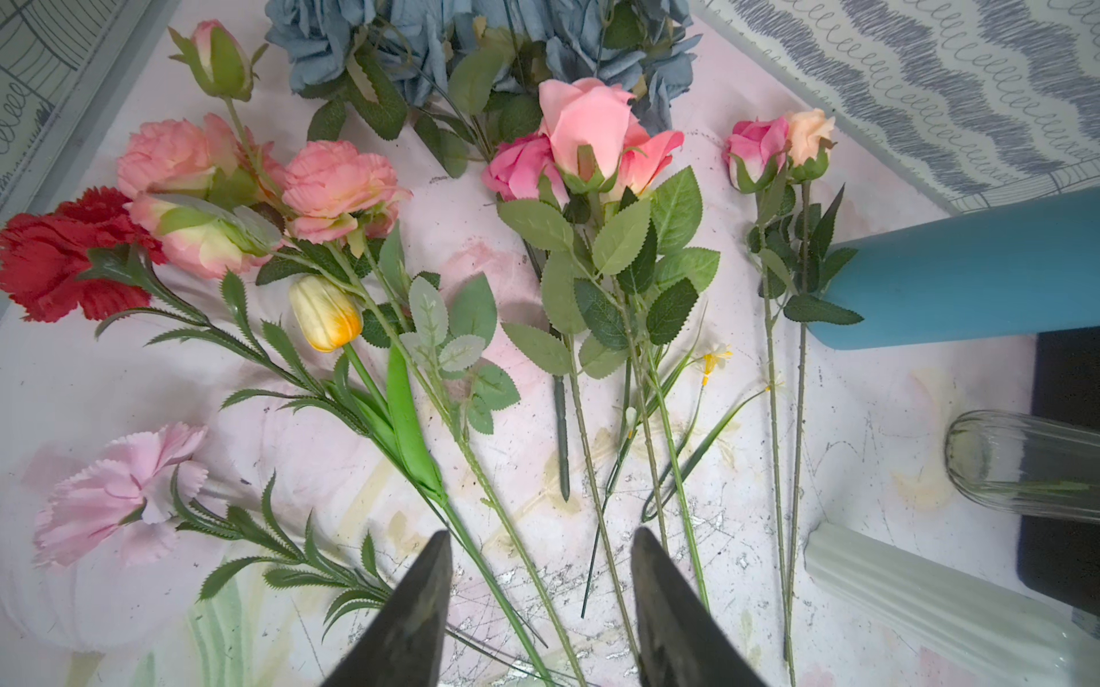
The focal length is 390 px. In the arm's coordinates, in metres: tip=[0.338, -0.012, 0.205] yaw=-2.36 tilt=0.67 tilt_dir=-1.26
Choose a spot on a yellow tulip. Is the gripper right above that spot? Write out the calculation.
Yellow tulip: at (330, 320)
Where the gripper would land: (453, 441)
Gap right in the picture ~ -0.075 m
Gap up in the picture ~ 0.073 m
Picture right, in the arm's axes = (cos(yaw), sin(yaw)) = (cos(-2.36), sin(-2.36)) = (-0.710, -0.704)
Picture up, in the arm's axes = (-sin(yaw), cos(yaw)) = (0.704, -0.710)
Move = gap right * picture right + gap up * picture up = -0.075 * (-0.710, -0.704) + 0.073 * (0.704, -0.710) = (0.105, 0.001) m
Target = tip + move = (0.338, -0.012) + (0.105, 0.001) = (0.443, -0.011) m
Length of the move = sqrt(0.105**2 + 0.001**2) = 0.105 m
Lined up (within 0.02 m)? 0.105 >= 0.02, so no
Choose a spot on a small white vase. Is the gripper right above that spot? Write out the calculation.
Small white vase: at (979, 623)
Where the gripper would land: (453, 441)
Gap right in the picture ~ 0.331 m
Gap up in the picture ~ -0.113 m
Picture right, in the arm's axes = (cos(yaw), sin(yaw)) = (cos(-2.36), sin(-2.36)) = (-0.710, -0.704)
Picture up, in the arm's axes = (-sin(yaw), cos(yaw)) = (0.704, -0.710)
Move = gap right * picture right + gap up * picture up = 0.331 * (-0.710, -0.704) + (-0.113) * (0.704, -0.710) = (-0.315, -0.153) m
Target = tip + move = (0.338, -0.012) + (-0.315, -0.153) = (0.023, -0.165) m
Length of the move = sqrt((-0.315)**2 + (-0.153)**2) = 0.350 m
Lined up (within 0.02 m)? 0.350 >= 0.02, so no
